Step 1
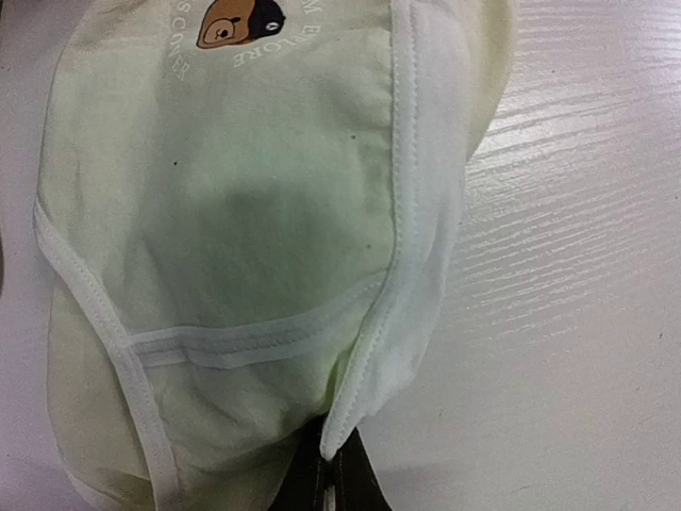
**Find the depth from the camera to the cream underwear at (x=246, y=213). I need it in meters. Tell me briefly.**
Maybe 0.072 m.

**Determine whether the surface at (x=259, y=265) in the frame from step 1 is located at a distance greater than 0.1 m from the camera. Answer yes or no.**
no

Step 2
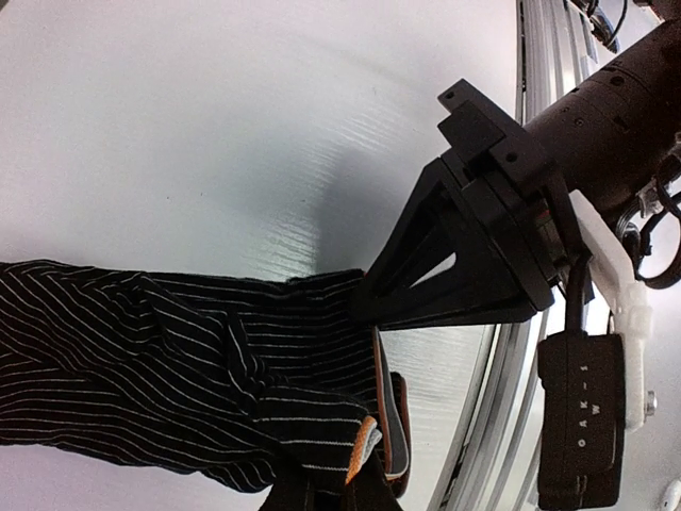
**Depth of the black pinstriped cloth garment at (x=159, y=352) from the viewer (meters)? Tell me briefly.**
I'd estimate 0.141 m.

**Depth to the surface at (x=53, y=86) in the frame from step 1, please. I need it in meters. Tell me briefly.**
It's about 0.077 m away.

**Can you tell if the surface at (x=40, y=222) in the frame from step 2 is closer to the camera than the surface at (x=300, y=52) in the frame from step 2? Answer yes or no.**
yes

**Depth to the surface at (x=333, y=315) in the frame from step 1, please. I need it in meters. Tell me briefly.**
About 0.072 m from the camera.

